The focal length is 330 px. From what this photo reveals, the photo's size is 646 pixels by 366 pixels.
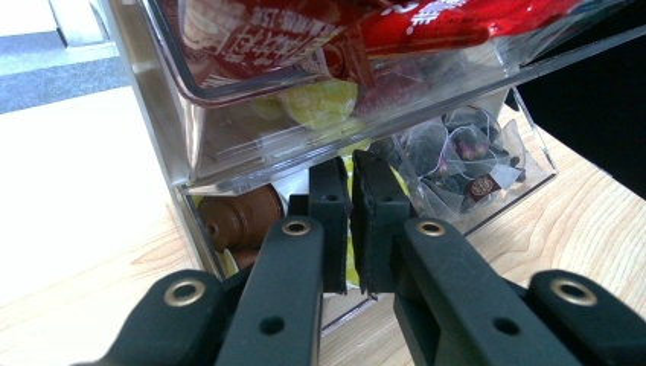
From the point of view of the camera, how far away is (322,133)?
0.173m

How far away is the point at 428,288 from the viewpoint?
64mm

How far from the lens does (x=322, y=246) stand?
72 millimetres

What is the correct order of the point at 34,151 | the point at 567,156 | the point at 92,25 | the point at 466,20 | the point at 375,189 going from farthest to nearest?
the point at 92,25, the point at 567,156, the point at 34,151, the point at 375,189, the point at 466,20

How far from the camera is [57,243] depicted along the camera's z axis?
0.801 ft

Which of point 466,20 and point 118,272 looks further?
point 118,272

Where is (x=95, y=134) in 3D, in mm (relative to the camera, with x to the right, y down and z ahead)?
(-218, -46, 314)

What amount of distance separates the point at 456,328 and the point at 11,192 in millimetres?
345

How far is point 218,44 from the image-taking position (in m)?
0.052

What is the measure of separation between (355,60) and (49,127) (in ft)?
1.197

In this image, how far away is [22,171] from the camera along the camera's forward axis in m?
0.278

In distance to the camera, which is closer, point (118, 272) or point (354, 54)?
point (354, 54)

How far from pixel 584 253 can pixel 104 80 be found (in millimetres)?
1669

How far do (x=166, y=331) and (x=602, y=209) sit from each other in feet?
1.453

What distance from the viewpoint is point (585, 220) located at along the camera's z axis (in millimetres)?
338

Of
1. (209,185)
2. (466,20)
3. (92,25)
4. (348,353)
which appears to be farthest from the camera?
(92,25)

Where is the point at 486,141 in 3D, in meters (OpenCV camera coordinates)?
(0.130, -0.034, 0.262)

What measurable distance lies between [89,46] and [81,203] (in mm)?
1650

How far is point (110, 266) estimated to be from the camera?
240 millimetres

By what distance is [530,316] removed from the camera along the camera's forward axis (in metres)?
0.053

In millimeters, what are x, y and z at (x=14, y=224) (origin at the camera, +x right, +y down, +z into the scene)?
(-233, 31, 248)

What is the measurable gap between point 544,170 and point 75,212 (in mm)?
373

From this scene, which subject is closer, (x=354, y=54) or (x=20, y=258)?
(x=354, y=54)
